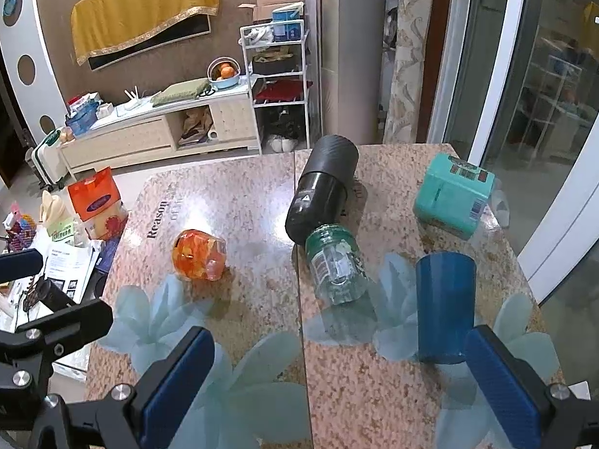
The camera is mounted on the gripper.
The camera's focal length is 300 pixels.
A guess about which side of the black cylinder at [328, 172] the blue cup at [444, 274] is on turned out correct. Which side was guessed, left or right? Right
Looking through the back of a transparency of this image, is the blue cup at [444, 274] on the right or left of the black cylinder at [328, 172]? Left
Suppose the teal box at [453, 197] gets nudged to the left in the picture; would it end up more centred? Yes
